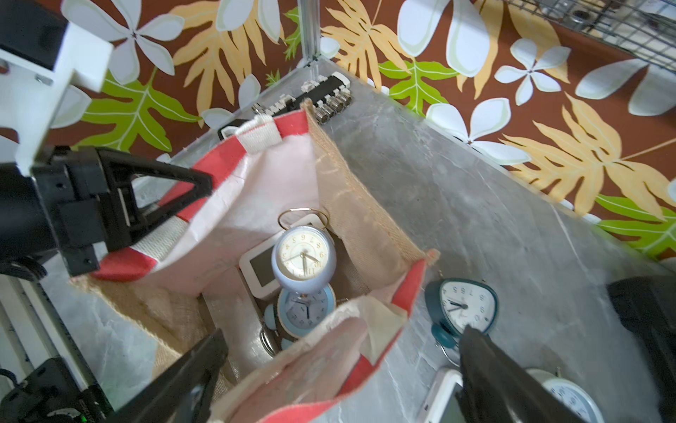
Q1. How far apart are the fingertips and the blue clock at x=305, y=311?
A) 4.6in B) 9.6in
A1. B)

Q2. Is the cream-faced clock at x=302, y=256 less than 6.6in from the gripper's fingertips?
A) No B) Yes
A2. A)

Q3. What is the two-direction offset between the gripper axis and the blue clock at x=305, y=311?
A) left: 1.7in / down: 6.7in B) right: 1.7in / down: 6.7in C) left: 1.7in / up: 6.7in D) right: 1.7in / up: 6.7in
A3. A)

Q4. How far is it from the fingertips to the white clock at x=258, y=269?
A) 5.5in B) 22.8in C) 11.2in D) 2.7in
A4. C)

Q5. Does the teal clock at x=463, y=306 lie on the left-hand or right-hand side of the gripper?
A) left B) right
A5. B)

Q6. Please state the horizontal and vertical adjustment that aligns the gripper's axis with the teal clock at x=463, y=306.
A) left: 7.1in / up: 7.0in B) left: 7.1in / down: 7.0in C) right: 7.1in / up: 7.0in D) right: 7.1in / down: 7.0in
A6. D)

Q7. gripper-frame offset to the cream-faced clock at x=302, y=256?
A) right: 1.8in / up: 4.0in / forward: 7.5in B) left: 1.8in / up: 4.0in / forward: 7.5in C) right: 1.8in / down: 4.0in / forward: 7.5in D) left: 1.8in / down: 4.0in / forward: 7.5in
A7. D)

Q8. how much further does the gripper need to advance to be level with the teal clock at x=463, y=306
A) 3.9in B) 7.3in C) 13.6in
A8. B)

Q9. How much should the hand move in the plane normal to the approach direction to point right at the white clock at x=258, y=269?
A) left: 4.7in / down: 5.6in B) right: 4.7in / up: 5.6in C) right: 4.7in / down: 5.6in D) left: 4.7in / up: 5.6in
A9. A)

